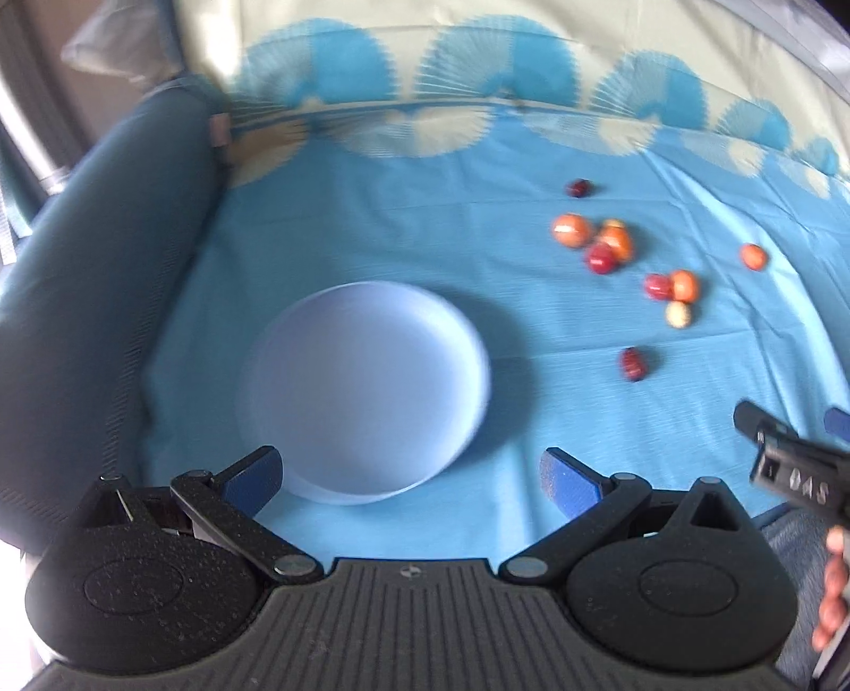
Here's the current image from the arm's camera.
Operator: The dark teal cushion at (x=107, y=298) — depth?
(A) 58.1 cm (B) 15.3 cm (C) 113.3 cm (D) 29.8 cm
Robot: D
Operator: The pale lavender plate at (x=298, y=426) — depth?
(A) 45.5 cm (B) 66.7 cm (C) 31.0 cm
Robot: C
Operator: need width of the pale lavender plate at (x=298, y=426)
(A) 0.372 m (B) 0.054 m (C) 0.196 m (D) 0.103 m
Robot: C
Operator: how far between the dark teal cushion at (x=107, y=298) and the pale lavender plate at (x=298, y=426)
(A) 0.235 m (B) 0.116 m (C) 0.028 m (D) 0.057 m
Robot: A
